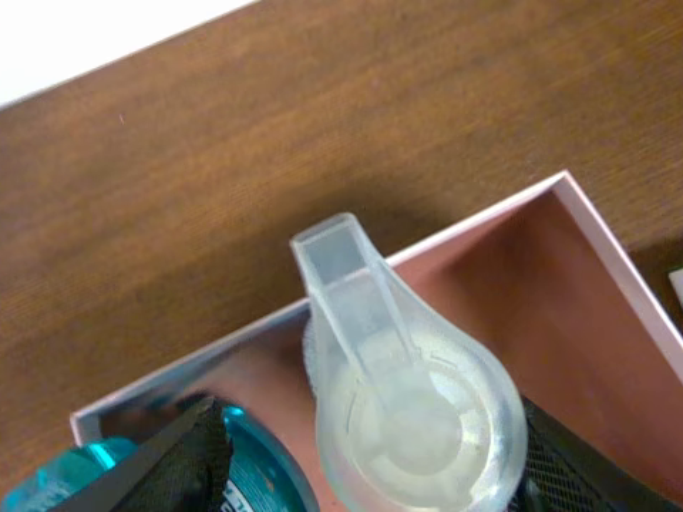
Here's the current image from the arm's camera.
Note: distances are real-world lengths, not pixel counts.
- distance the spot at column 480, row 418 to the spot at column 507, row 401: 0.006 metres
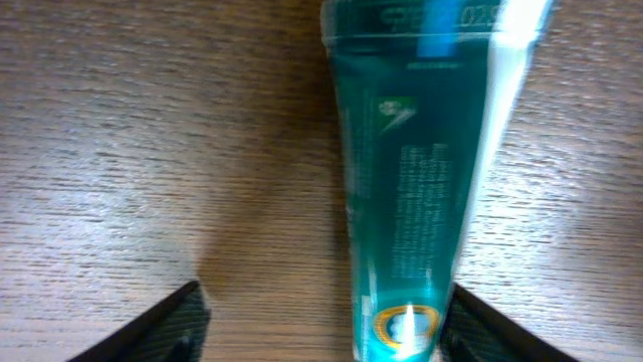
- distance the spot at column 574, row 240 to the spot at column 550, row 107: 0.042 metres
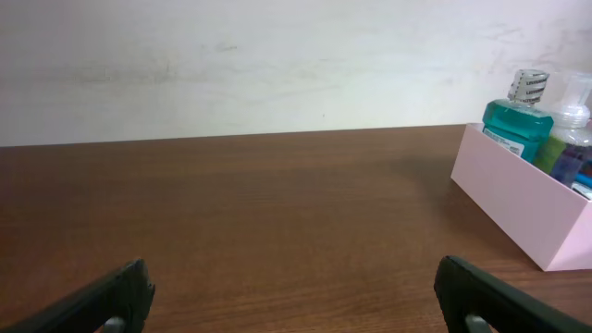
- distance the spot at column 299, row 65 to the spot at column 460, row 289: 0.541 metres
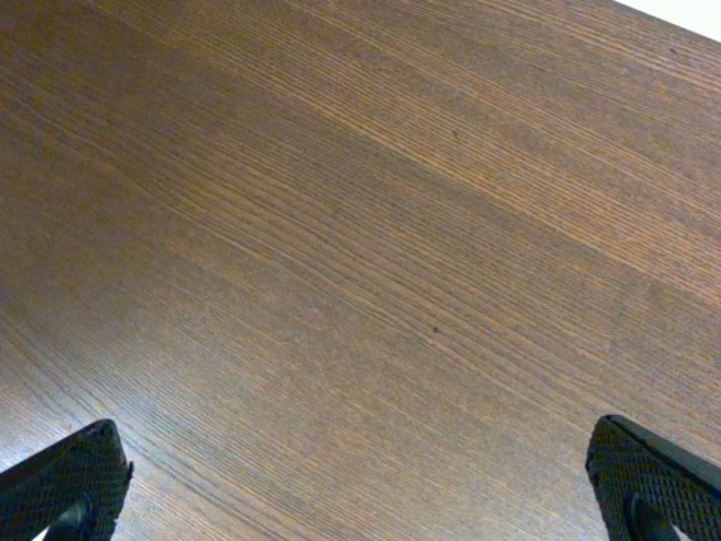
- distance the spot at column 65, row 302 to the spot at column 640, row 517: 0.380 metres
